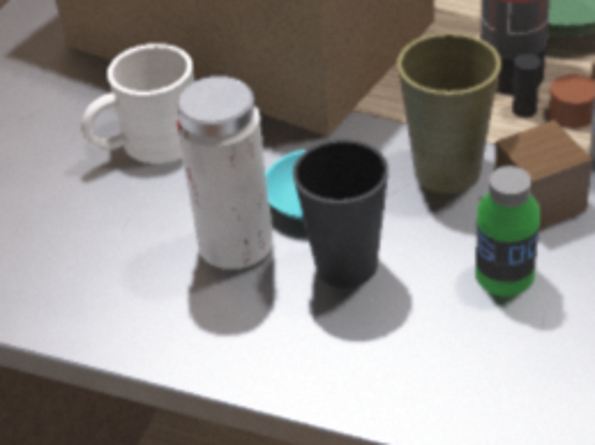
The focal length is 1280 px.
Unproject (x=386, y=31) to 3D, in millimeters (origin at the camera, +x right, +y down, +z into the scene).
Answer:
(81, -174, 1159)

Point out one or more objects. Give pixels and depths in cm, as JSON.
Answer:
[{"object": "jar", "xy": [224, 171], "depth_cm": 94.1}]

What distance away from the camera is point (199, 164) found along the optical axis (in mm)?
941

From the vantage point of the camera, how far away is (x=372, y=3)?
43.93 inches

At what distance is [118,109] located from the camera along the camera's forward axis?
1098 millimetres

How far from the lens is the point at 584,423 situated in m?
0.882

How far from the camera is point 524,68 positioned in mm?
1092

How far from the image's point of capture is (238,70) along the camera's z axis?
44.83 inches

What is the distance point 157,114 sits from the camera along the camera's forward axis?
3.553 ft

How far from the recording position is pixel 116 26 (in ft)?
3.922
